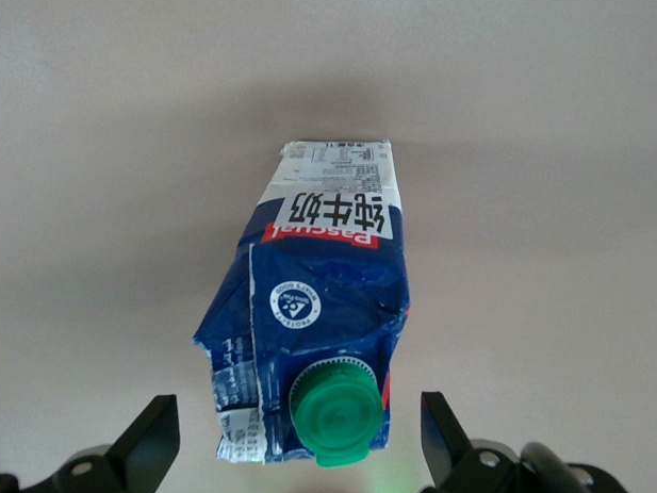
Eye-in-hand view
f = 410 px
> i need the depth for the green cap at (334, 420)
(Unit: inches) Round it.
5 in
> i need the depth for the point at (350, 294)
(Unit: inches) Round it.
5 in
> i need the depth for the point at (194, 201)
(Unit: inches) Round it.
13 in
> i need the depth for the point at (523, 181)
(Unit: inches) Round it.
12 in
> i need the depth for the point at (190, 352)
(Unit: inches) Round it.
16 in
> i need the depth for the point at (598, 328)
(Unit: inches) Round it.
14 in
> Estimate the distance from the camera to the point at (516, 400). (Unit: inches) Round it.
16 in
